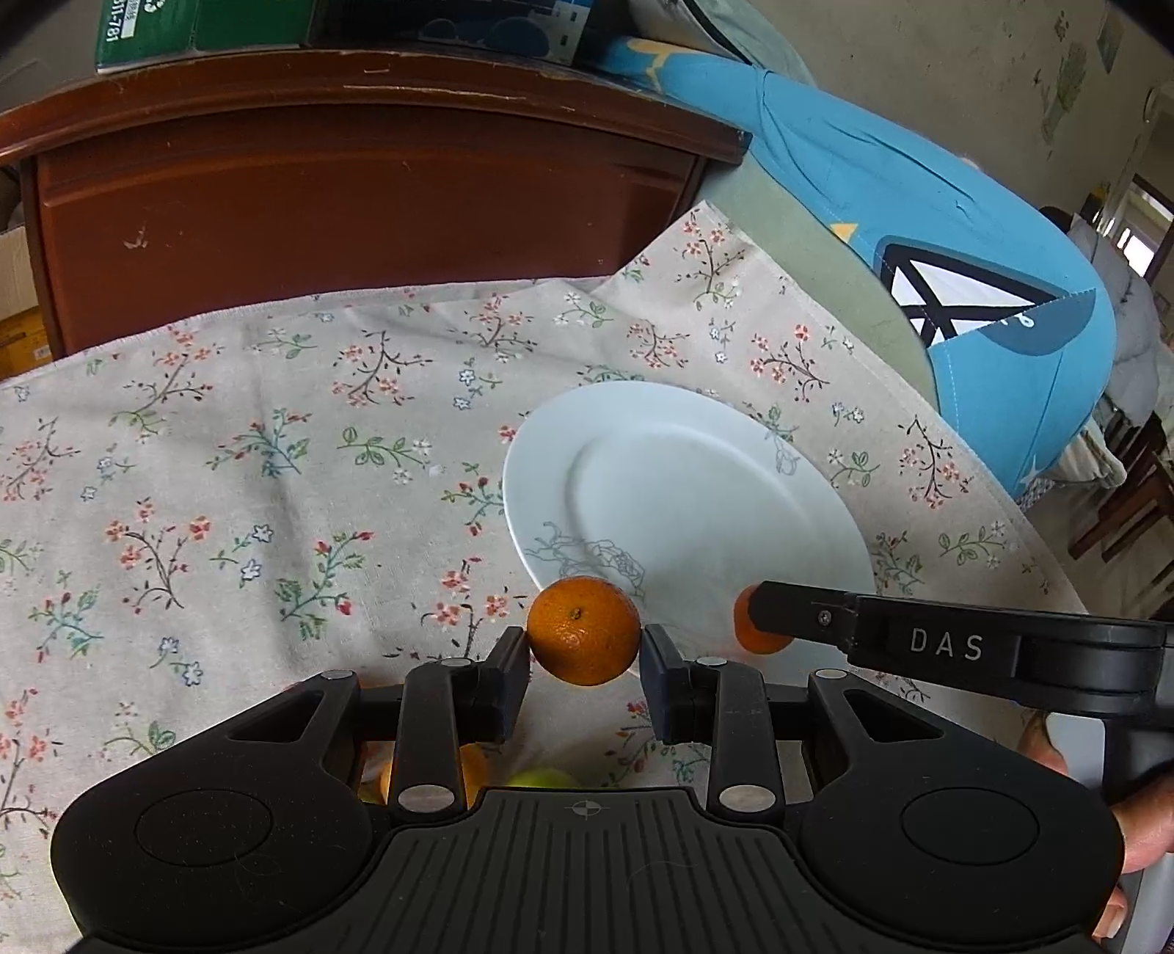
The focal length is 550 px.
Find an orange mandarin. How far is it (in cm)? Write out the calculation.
Location: (582, 629)
Opposite edges: (574, 685), (591, 577)
Apparent size = √((591 − 574)² + (685 − 577)²) = 109 px
True size ≈ 3.0 cm
Distance from the camera = focal length × true size / apparent size = 550 × 3.0 / 109 = 15.1 cm
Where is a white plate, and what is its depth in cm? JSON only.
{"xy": [704, 470], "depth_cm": 30.5}
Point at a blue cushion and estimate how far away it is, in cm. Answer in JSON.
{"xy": [954, 243], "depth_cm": 23.8}
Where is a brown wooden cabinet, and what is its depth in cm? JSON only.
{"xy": [352, 197], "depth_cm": 25.3}
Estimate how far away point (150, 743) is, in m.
0.131
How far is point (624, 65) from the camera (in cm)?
40.1
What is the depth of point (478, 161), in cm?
27.3
